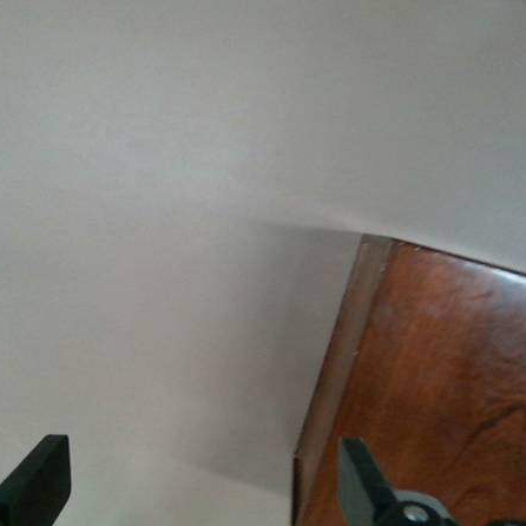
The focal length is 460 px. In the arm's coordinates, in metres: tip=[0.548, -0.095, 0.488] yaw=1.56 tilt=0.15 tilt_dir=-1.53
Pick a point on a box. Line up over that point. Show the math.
Box: pixel (465, 402)
Spot straight below the gripper: (278, 298)
Error right in the picture: about 0.184 m
Error up in the picture: about -0.074 m
Picture right, in the arm's axes = (cos(yaw), sin(yaw)) = (cos(1.56), sin(1.56)) = (0.011, 1.000)
Picture up, in the arm's axes = (-sin(yaw), cos(yaw)) = (-1.000, 0.011)
Move = error right * picture right + error up * picture up = 0.184 * (0.011, 1.000) + (-0.074) * (-1.000, 0.011) = (0.076, 0.183) m
New position = tip + move = (0.548, -0.095) + (0.076, 0.183) = (0.624, 0.088) m
Length of the move = sqrt(0.076^2 + 0.183^2) = 0.198 m
Lined up to begin with (within 0.02 m)? 0.198 >= 0.02, so no
